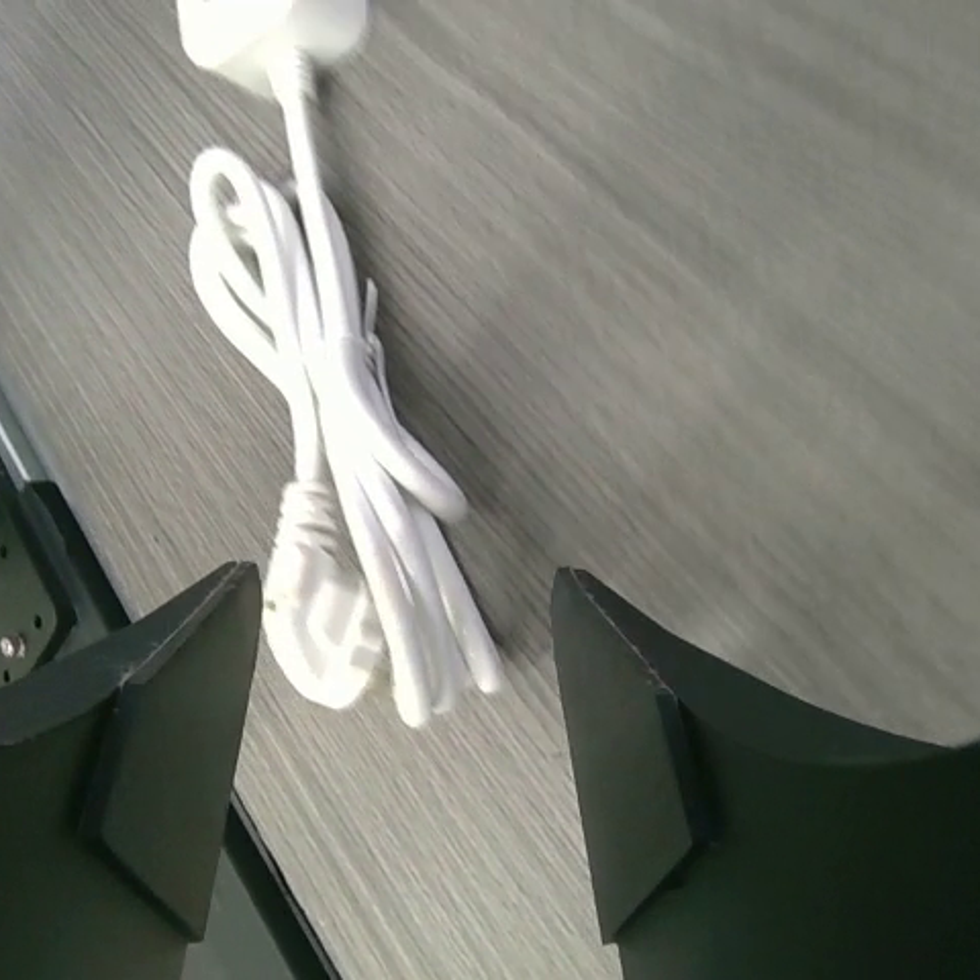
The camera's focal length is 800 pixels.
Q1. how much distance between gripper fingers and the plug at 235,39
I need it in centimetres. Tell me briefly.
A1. The plug at 235,39 is 17 cm away.

